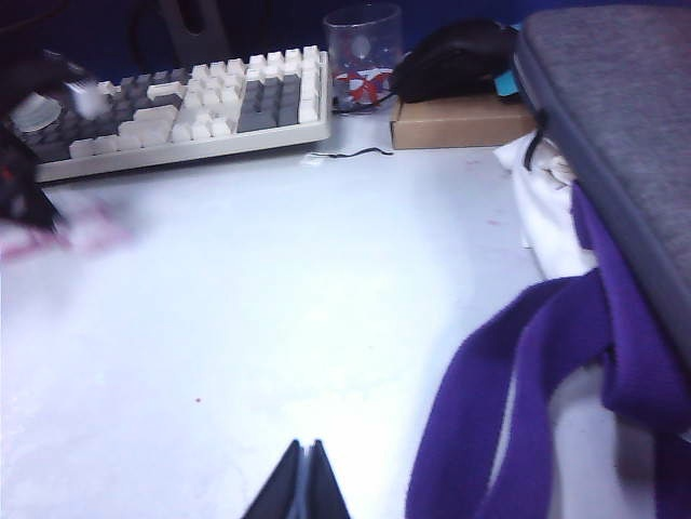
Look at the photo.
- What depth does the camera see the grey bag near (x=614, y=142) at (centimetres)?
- Approx. 24.3 cm
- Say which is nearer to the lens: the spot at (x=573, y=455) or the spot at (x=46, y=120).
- The spot at (x=573, y=455)
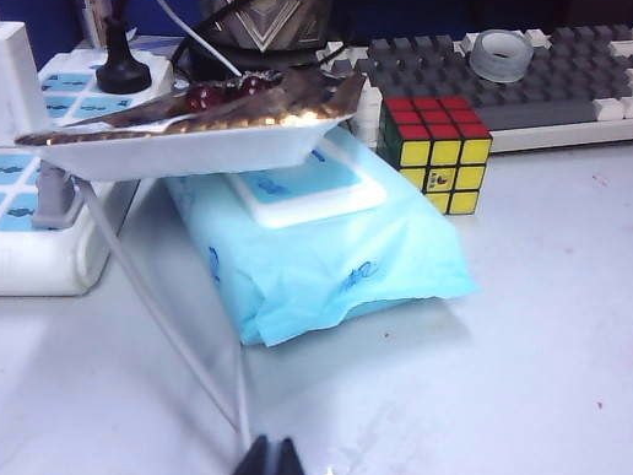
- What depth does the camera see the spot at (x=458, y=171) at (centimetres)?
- Approx. 33.4 cm
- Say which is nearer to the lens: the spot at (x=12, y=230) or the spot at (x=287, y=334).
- The spot at (x=287, y=334)
